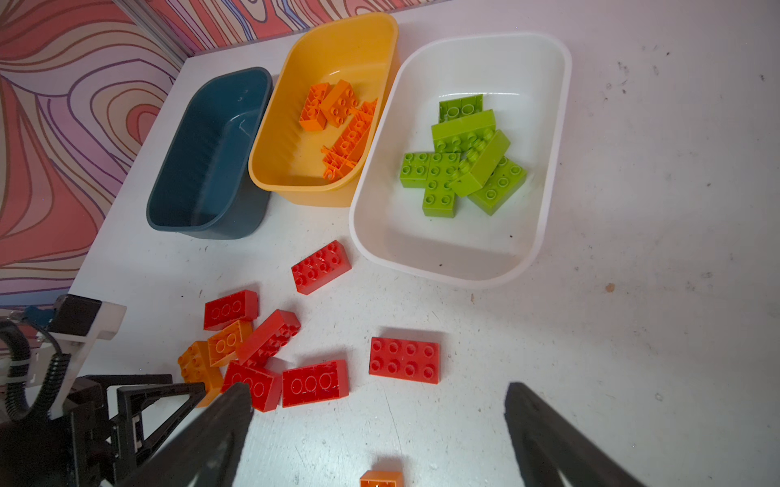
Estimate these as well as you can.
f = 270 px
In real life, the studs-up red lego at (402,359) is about 2.5 inches long.
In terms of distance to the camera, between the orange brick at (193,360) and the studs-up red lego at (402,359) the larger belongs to the orange brick.
